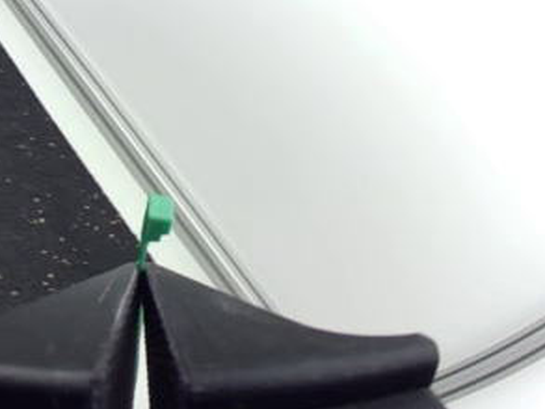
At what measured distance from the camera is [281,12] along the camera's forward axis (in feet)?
1.65

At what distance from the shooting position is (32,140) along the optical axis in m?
0.48

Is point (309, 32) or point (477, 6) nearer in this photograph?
point (477, 6)

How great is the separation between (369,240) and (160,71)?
388 mm

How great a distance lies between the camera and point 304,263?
24.50 inches

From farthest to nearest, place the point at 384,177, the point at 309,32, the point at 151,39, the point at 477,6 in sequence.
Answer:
the point at 151,39 → the point at 384,177 → the point at 309,32 → the point at 477,6

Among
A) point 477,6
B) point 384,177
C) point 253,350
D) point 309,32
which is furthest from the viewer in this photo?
point 384,177

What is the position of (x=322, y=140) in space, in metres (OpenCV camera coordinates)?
(0.067, -0.081, 0.548)

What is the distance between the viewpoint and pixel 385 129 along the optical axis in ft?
1.69

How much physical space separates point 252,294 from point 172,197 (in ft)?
0.62

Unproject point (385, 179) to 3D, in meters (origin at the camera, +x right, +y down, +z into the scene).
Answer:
(0.149, -0.029, 0.536)

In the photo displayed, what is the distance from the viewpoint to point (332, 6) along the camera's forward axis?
47.9cm

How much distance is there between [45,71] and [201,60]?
0.27 meters

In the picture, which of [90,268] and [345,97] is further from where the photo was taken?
[345,97]

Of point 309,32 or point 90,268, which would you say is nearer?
point 90,268

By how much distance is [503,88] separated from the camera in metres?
0.44

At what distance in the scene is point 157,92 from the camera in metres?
0.61

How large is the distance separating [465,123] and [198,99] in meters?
0.37

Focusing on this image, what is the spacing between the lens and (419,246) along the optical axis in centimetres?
55.0

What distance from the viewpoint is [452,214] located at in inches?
20.47

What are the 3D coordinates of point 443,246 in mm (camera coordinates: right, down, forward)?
(234, 59, 538)

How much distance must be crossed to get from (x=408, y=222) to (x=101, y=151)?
0.45 m

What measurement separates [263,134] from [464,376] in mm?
466
